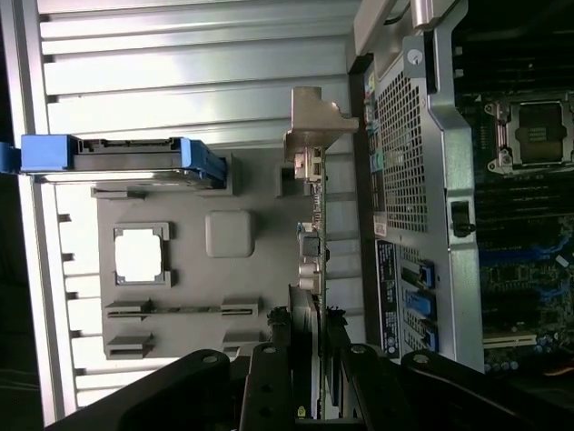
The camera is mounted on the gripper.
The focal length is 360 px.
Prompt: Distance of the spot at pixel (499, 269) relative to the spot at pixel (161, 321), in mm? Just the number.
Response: 340

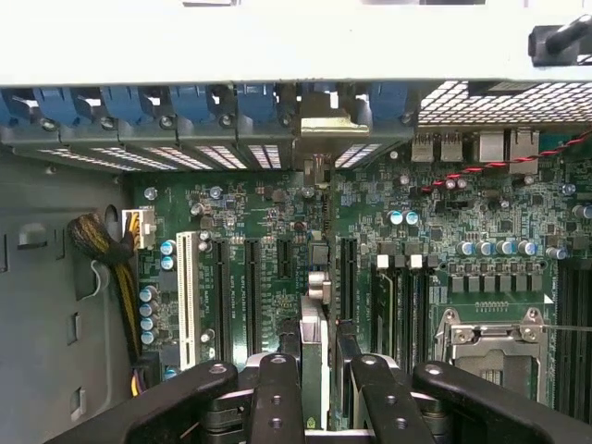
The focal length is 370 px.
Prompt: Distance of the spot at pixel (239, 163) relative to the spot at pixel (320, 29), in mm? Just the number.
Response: 116

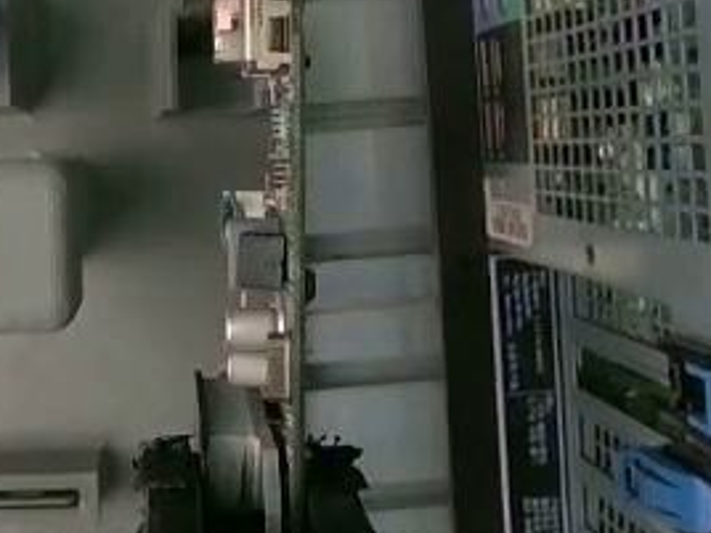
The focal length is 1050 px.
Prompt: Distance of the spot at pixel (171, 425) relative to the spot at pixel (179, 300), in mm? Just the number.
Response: 38

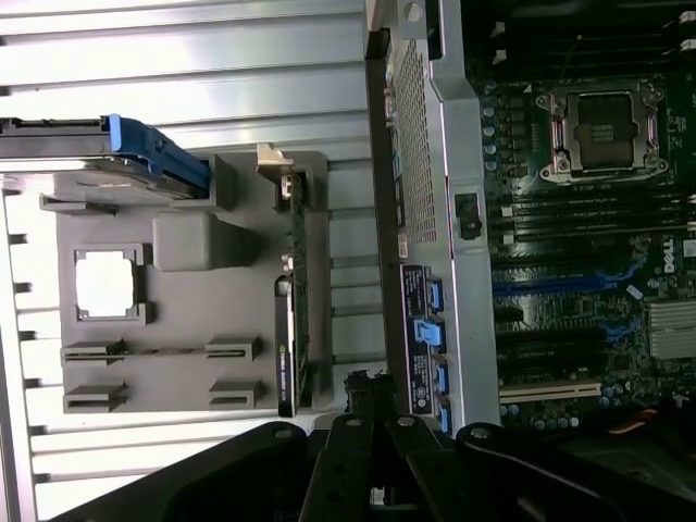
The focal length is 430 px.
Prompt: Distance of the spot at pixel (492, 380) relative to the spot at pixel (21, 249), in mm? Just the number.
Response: 373

